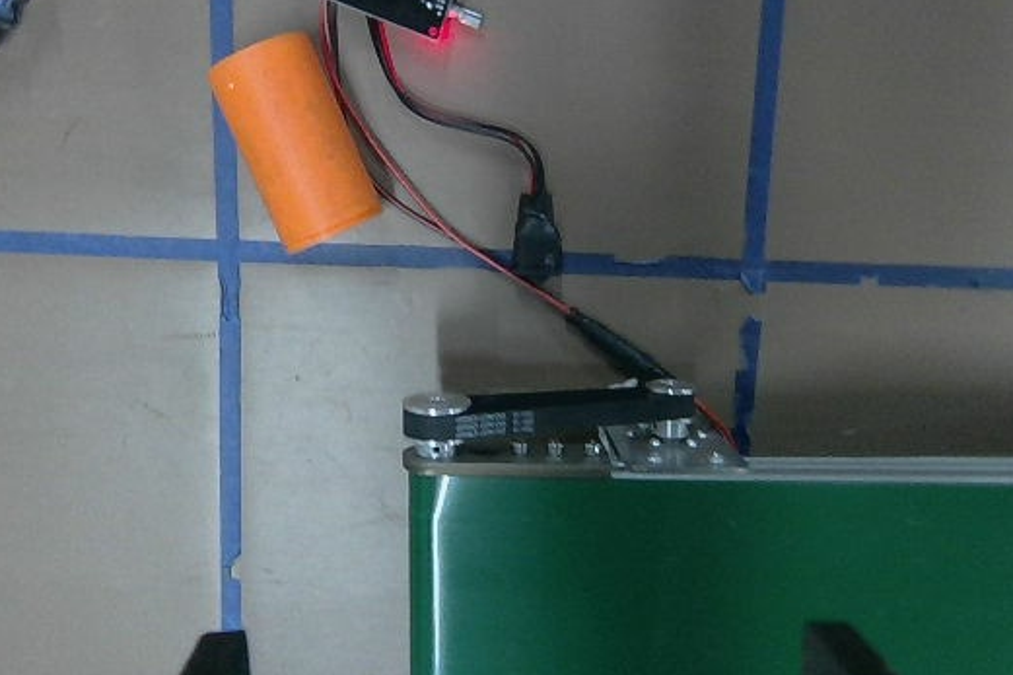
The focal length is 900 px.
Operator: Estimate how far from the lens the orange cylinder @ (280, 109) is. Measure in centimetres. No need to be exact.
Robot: 36 cm
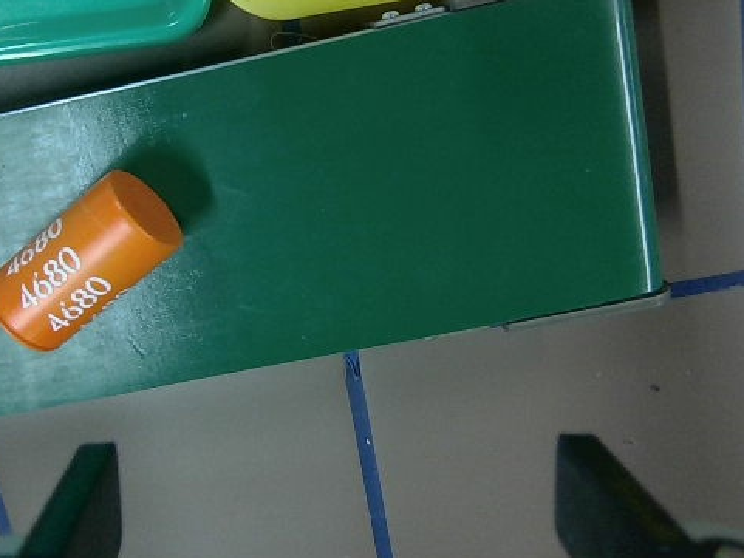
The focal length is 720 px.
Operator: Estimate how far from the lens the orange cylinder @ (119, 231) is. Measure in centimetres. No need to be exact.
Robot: 31 cm
